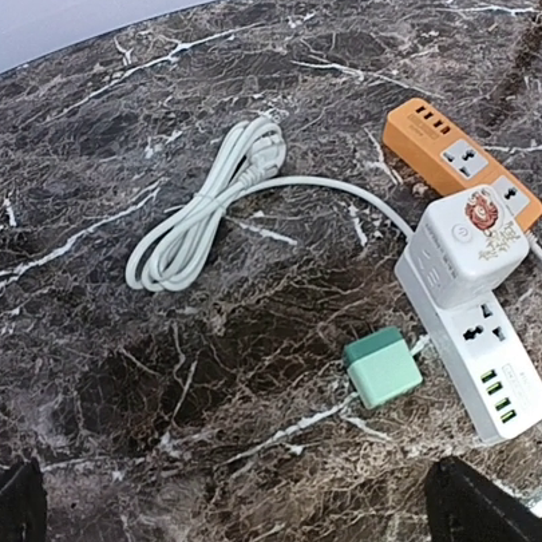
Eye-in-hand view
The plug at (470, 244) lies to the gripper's right.
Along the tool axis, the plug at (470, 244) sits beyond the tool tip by 16.6 centimetres.
